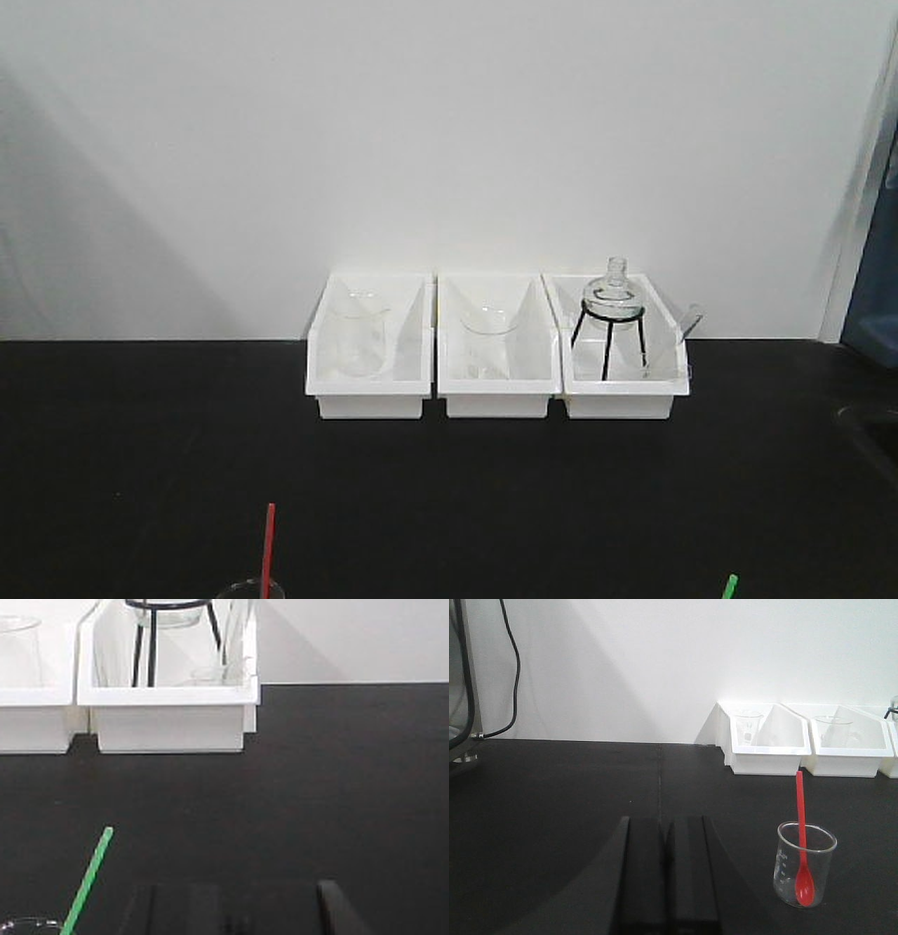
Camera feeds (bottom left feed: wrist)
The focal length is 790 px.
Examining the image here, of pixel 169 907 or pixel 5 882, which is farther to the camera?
pixel 5 882

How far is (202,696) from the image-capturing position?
66.5 centimetres

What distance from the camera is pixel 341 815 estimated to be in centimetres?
59.1

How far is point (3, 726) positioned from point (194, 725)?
0.165 meters

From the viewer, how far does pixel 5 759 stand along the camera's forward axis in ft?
2.298

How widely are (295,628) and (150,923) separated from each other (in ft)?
2.614

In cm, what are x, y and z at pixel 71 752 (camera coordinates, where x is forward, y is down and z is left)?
(70.9, -1.3, 13.6)

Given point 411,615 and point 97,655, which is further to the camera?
point 411,615

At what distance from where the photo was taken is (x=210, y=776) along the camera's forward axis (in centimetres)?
65.7

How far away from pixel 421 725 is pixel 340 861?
0.282 metres

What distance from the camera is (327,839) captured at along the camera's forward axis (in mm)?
554

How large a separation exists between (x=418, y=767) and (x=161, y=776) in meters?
0.217

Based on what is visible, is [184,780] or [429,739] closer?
[184,780]

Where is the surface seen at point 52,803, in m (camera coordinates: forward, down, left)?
(0.615, 0.028, 0.132)

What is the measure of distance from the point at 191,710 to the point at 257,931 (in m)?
0.581

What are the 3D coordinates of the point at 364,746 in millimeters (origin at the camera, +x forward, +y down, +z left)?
(717, -19, -126)

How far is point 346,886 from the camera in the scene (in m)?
0.500

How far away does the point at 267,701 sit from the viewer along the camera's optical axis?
2.760 ft

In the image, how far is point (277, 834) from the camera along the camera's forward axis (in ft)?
1.847

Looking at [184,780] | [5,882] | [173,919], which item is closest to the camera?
[173,919]

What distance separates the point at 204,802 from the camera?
0.613 m

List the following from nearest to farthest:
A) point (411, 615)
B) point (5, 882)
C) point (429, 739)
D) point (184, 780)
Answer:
point (5, 882) → point (184, 780) → point (429, 739) → point (411, 615)

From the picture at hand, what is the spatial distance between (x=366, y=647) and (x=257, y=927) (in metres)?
0.810
